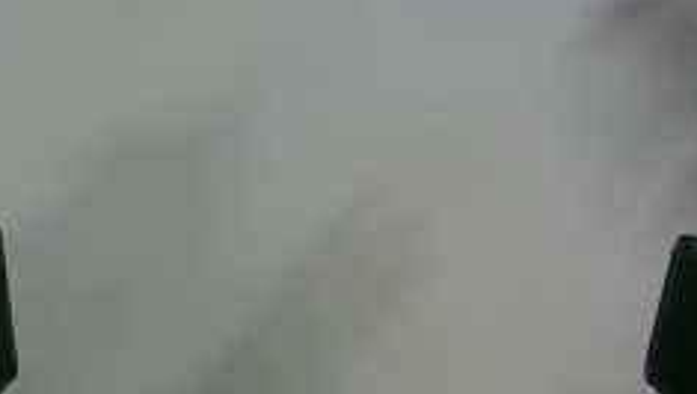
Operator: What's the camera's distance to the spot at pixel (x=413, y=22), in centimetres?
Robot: Roughly 30.1 cm.
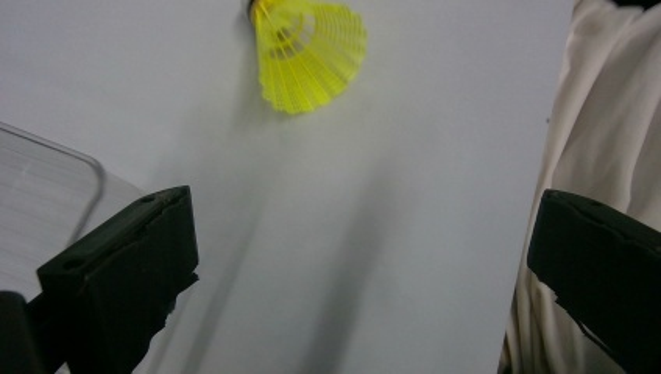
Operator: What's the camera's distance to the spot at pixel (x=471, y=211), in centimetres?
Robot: Roughly 19.9 cm.
